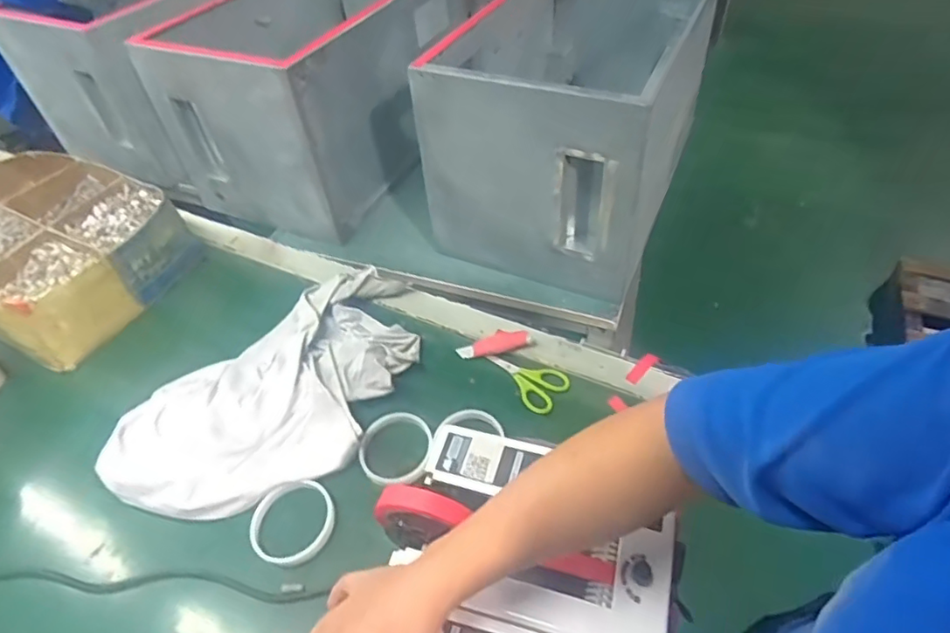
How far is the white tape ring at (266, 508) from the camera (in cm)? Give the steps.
Edge pixels: (292, 481), (292, 567)
Actual size ≈ 9.1 cm
Size in pixels = 567 - 481 = 86 px
Focal length ≈ 560 px
Depth = focal length × actual size / size in pixels = 560 × 9.1 / 86 = 59.3 cm
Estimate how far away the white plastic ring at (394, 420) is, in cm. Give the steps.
Edge pixels: (358, 447), (432, 447)
Actual size ≈ 8.5 cm
Size in pixels = 432 - 358 = 74 px
Depth = focal length × actual size / size in pixels = 560 × 8.5 / 74 = 64.3 cm
